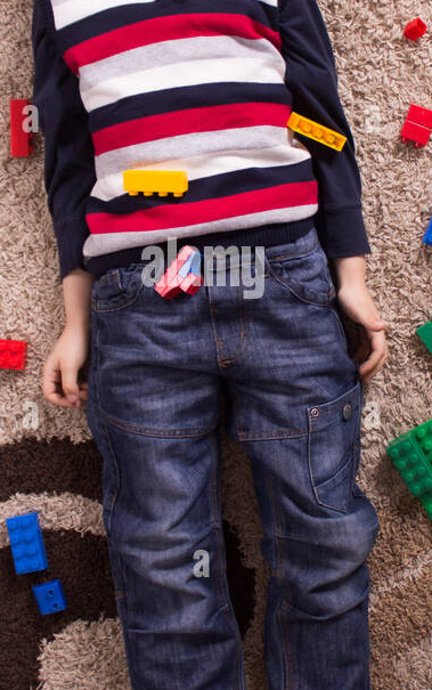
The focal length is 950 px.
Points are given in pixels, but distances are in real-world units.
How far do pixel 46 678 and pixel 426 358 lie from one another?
0.62 meters

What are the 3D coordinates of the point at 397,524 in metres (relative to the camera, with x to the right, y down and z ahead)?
(0.23, 0.22, 1.21)

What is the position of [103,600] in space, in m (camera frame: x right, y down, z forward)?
(-0.14, 0.32, 1.20)

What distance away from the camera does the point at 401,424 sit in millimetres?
1211

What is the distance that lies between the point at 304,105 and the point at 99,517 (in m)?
0.56

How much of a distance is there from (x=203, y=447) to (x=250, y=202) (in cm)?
29

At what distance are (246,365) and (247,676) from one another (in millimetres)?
418

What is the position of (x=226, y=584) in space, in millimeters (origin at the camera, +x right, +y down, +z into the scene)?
(12, 280, 1129)

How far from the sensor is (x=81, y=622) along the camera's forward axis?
47.2 inches

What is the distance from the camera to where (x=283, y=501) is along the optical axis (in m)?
1.08

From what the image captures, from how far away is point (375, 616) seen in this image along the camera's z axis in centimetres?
121

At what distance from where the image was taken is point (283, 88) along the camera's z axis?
1.08m

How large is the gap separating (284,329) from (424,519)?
336mm

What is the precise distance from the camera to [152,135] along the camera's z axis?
1045 mm

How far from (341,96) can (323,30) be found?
0.11 meters

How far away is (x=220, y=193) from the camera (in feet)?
3.44

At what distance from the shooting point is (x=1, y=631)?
1.20 m

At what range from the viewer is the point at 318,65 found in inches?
43.5
